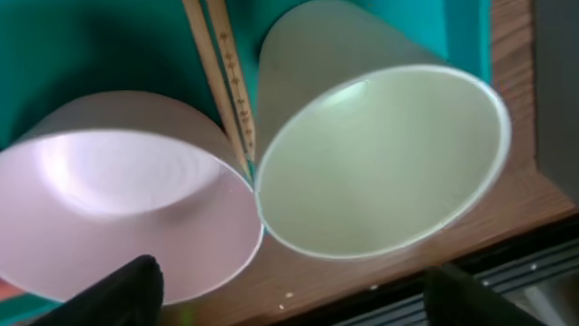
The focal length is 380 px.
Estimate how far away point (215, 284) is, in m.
0.200
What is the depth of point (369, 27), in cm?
12.4
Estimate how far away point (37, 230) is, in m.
0.179
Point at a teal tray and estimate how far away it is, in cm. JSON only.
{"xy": [62, 13], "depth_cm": 14.6}
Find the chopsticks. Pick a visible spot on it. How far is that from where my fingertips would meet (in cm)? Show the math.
Where the fingertips would meet: pixel (291, 275), depth ≈ 9.5 cm
Chopsticks: pixel (218, 60), depth ≈ 16.9 cm
Ahead = object depth − fingertip depth = 16.9 − 9.5 = 7.4 cm
Right of the fingertips ≈ -3.3 cm
Down from the fingertips ≈ -7.0 cm
Total distance = √(ahead² + right² + down²) = √(7.4² + (-3.3)² + (-7.0)²) = 10.7 cm
